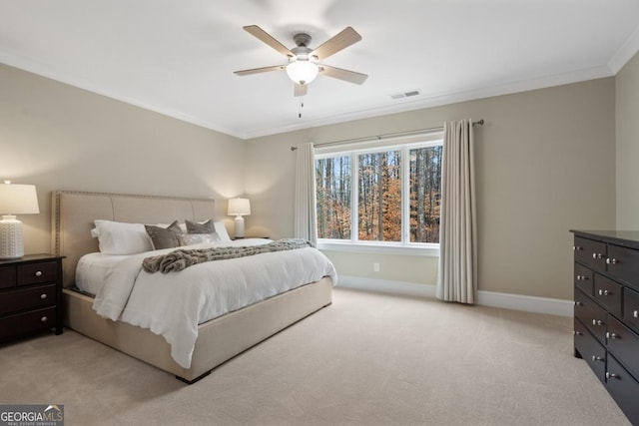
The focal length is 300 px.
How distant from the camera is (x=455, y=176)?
3760 millimetres

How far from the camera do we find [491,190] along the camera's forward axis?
12.1 feet

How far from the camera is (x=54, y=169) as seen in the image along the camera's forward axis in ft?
10.6

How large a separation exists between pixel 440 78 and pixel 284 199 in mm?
3014

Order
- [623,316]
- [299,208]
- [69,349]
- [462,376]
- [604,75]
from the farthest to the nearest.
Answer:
[299,208] > [604,75] > [69,349] > [462,376] > [623,316]

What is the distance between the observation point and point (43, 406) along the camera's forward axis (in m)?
1.77

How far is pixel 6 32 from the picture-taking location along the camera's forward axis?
8.39 feet

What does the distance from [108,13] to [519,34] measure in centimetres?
336

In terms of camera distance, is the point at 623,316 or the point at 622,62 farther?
the point at 622,62

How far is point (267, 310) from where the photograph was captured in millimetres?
2664

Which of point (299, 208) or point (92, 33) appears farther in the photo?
point (299, 208)

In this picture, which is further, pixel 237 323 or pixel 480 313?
pixel 480 313

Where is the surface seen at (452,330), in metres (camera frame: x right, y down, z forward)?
(1.31, 1.16, 2.93)

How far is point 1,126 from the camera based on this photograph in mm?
2879

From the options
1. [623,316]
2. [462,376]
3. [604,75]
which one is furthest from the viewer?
[604,75]

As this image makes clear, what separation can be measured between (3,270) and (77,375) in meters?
1.22

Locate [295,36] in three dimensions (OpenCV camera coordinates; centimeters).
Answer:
(-21, -152, 256)

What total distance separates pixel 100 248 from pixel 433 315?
375 centimetres

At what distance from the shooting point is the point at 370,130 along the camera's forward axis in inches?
177

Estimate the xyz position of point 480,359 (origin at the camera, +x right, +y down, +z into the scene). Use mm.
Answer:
(1267, 1153, 2344)

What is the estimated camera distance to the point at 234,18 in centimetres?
236

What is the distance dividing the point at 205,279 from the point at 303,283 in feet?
4.28

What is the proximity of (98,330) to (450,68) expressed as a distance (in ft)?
14.0
